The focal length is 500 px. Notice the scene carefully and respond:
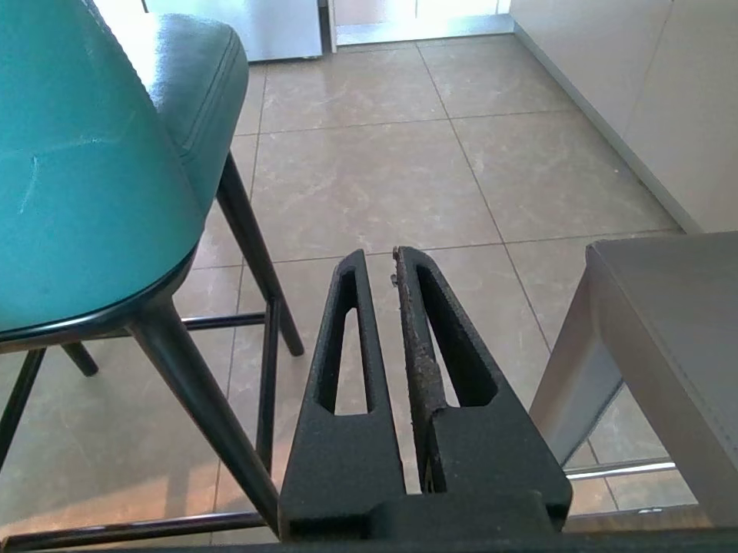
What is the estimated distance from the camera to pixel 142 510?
0.74m

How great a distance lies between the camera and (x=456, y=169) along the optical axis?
1369 mm

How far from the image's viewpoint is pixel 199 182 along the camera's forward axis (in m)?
0.34

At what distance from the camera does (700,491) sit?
0.23 meters

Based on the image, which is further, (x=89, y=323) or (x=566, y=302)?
(x=566, y=302)

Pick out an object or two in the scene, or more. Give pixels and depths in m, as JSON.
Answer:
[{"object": "grey leather stool", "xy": [726, 361], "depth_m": 0.245}]

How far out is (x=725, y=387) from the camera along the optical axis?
235mm

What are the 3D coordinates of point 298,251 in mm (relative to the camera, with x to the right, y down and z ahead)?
(-167, -58, 1149)

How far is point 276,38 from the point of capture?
6.036ft

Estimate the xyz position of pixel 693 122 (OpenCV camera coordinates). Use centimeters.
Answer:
(65.5, -31.2, 102.0)

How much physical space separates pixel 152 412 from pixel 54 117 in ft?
2.51

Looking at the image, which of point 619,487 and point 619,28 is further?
point 619,28

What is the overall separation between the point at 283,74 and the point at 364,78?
12.36 inches

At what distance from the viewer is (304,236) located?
1185 mm

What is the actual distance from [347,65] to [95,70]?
1.81m

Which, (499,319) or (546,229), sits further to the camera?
(546,229)

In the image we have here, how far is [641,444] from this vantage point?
804 mm

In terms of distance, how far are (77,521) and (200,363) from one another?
51.0 cm
